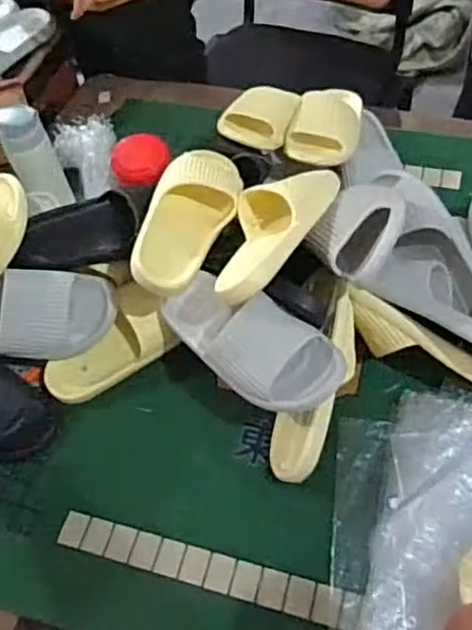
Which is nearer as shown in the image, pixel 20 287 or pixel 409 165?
pixel 20 287

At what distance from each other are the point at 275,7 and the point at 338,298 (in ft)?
5.577

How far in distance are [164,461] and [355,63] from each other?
1.150m

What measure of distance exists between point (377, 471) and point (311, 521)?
0.096m

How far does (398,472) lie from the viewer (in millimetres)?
758

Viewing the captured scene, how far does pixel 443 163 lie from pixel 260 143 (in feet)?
1.005

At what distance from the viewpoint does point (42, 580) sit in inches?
29.99

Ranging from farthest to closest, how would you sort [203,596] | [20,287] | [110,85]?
[110,85]
[20,287]
[203,596]

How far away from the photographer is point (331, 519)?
0.758 m

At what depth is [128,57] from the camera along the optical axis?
126.4 cm

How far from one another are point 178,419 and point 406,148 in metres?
0.564

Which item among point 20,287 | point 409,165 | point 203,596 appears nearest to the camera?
point 203,596

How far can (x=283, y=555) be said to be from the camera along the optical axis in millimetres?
747

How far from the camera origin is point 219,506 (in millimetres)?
789

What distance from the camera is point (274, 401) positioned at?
0.731 meters

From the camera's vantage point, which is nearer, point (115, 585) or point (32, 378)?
point (115, 585)

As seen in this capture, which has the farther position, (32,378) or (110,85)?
(110,85)

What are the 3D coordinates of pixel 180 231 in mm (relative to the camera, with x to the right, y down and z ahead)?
(-66, -101, 785)

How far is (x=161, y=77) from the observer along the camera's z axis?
129.8cm

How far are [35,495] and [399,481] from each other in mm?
434

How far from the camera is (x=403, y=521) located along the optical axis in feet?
2.370

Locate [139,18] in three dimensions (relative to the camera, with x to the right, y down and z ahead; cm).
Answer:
(-18.4, -56.6, 122.5)

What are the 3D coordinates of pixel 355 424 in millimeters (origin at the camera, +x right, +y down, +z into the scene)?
(149, 136, 824)
